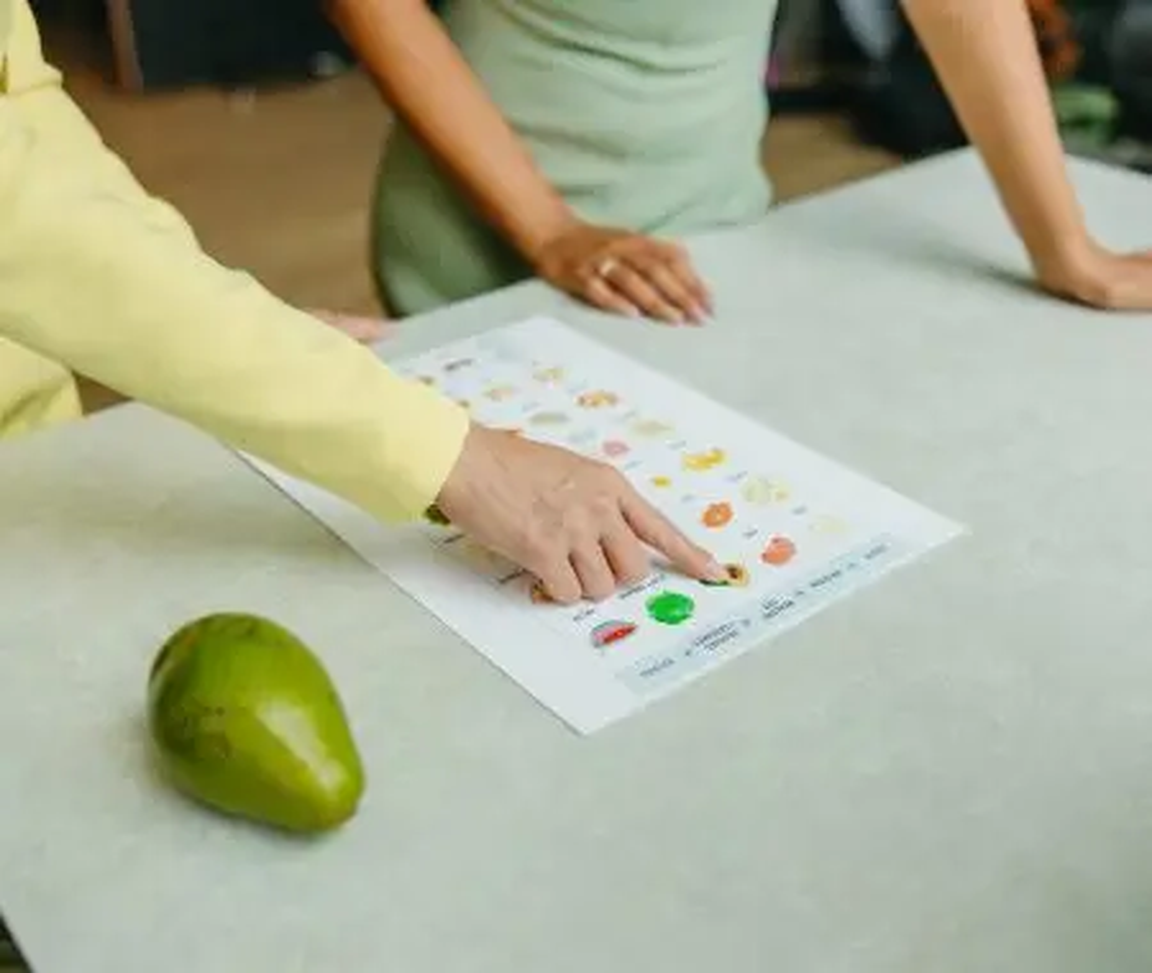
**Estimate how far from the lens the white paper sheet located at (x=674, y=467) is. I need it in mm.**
I'd estimate 1500 mm.

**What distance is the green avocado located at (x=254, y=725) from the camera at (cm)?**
Estimated at 122.0 cm.

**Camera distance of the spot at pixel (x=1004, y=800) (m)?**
1.246 m.

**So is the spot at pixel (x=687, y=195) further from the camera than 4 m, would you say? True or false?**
False

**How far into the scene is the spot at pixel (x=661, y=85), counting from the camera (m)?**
I'd estimate 1.866 m.

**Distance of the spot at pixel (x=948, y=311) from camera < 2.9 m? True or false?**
True

